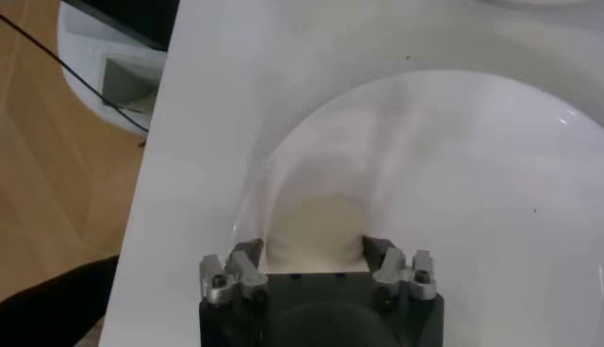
Q: how far between the point at [41, 145] and the point at [494, 41]
Answer in inches.
A: 53
Q: how far between the point at [470, 261] and the point at [23, 175]
Answer in inches.
A: 55
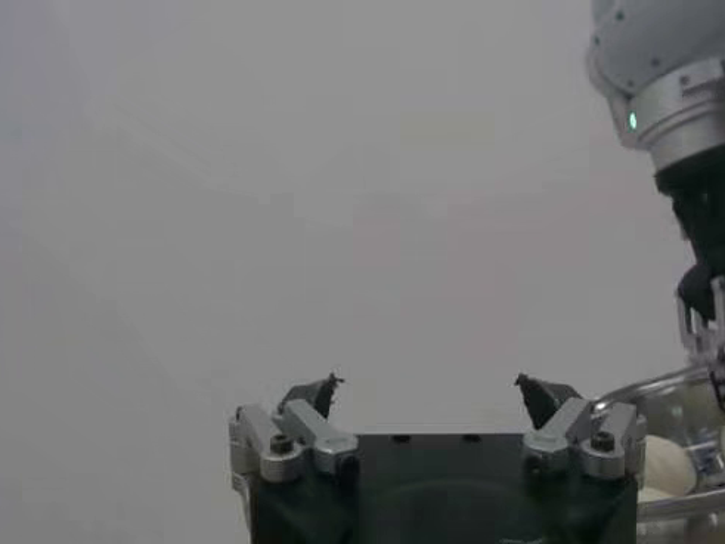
Q: how far between the point at [393, 343] and the point at [50, 291]
Answer in inches.
A: 17
Q: how far between the point at [9, 339] and the point at [632, 365]
Answer in inches.
A: 33
